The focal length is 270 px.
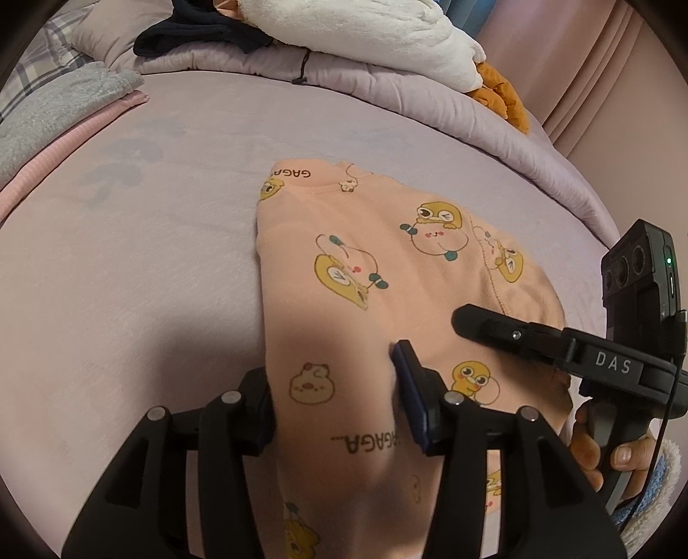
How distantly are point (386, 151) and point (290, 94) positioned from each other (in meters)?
0.164

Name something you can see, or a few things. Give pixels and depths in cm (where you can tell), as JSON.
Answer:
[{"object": "dark garment", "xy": [193, 30]}, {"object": "white fluffy blanket", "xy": [366, 26]}, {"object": "orange plush", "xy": [503, 94], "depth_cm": 45.2}, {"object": "lilac duvet", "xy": [387, 86], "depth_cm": 32.5}, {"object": "peach garment", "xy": [387, 267], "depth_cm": 13.5}, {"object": "lilac bed sheet", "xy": [128, 280], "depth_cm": 10.7}]

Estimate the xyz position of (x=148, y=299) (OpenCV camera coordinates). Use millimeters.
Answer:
(-98, 7, 106)

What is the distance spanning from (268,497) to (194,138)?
0.859 ft

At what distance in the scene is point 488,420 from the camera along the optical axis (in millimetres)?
66

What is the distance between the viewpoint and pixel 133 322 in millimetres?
98

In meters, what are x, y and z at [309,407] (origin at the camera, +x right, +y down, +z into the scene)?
(-0.011, 0.037, 0.075)

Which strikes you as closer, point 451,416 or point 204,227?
point 451,416

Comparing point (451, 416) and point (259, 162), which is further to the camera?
point (259, 162)

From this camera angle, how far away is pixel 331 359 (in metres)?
0.086

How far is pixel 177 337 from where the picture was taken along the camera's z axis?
0.103 metres

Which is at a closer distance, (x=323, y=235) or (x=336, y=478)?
(x=336, y=478)

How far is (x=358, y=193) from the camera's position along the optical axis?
156mm

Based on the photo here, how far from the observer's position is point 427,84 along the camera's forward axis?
33.2cm

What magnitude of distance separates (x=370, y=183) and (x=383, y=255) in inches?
2.19

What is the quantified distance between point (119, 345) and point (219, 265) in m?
0.069

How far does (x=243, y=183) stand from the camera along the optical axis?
16.9cm

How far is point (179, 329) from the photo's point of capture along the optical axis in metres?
0.106
